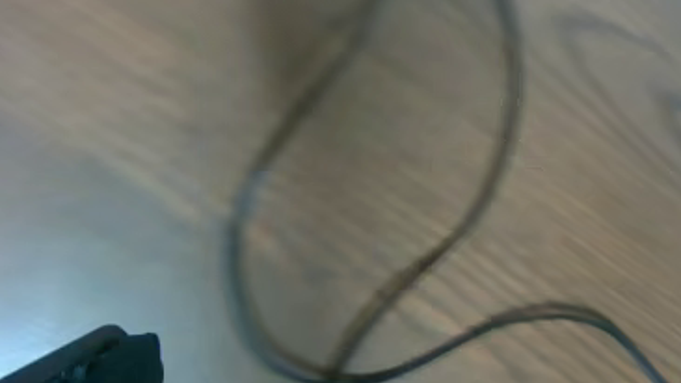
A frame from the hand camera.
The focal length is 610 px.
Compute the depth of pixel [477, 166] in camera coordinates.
~412 mm

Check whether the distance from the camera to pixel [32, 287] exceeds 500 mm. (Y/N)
N

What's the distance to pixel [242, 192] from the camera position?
~374 mm

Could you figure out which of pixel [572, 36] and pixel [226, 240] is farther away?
pixel [572, 36]

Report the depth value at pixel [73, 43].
~355 mm

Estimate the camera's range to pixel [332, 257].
~386 mm

